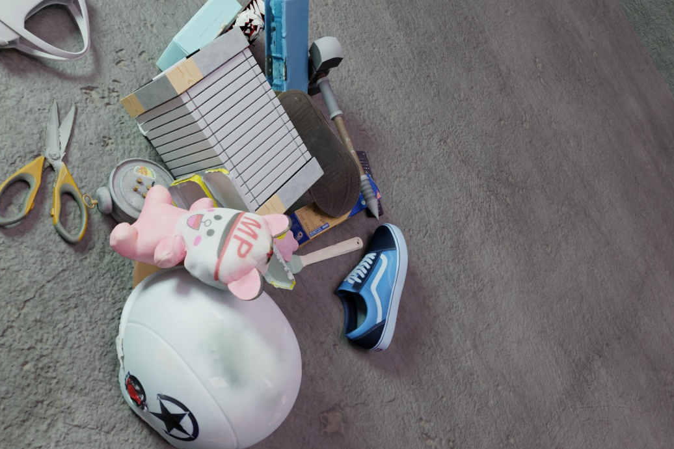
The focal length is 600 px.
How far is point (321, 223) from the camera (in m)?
1.03
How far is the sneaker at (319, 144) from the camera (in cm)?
99.2
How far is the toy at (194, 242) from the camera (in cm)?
76.1
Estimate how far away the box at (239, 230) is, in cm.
85.6
